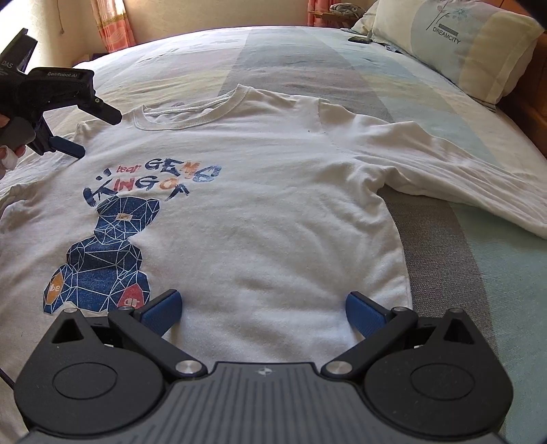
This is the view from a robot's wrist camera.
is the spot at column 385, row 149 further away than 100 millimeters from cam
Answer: yes
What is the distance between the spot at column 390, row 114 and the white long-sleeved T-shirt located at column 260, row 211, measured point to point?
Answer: around 25.6 centimeters
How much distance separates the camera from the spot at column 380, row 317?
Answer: around 9.3 centimeters
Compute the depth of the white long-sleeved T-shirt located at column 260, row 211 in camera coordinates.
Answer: around 18.4 centimeters
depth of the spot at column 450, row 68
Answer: around 43.0 centimeters
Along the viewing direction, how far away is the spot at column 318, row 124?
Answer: around 25.4 centimeters
